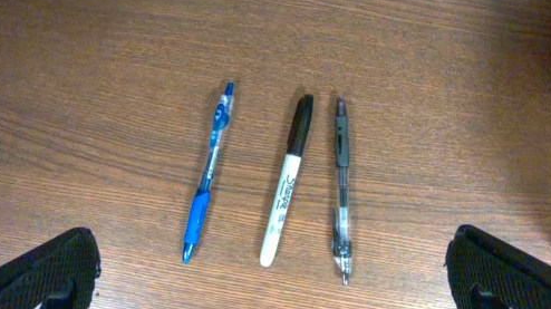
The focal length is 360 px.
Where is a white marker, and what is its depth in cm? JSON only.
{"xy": [303, 112], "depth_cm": 28.8}
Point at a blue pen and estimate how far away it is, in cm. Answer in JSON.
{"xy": [222, 117], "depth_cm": 28.5}
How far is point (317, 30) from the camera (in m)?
0.309
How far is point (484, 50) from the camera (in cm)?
30.7
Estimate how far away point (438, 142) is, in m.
0.294
